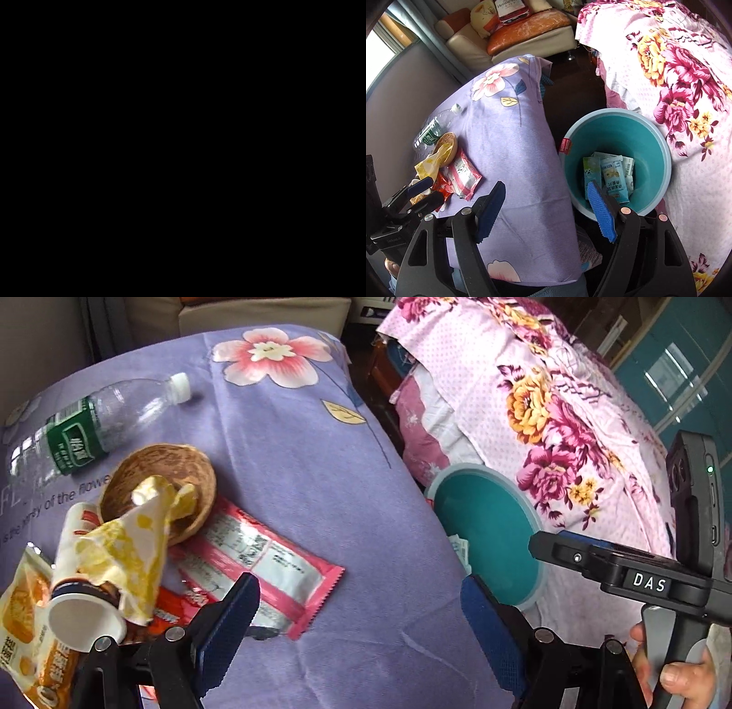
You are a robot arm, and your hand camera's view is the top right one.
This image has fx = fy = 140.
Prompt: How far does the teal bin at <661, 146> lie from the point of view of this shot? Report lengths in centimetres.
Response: approximately 21.4 centimetres

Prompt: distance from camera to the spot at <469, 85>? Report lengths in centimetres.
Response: approximately 41.3 centimetres

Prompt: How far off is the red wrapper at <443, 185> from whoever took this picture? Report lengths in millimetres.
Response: approximately 265 millimetres

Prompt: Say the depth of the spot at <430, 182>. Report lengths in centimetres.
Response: approximately 17.1 centimetres

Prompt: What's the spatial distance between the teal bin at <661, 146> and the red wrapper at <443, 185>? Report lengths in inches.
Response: approximately 19.3 inches

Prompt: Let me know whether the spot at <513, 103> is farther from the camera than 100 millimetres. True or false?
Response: true

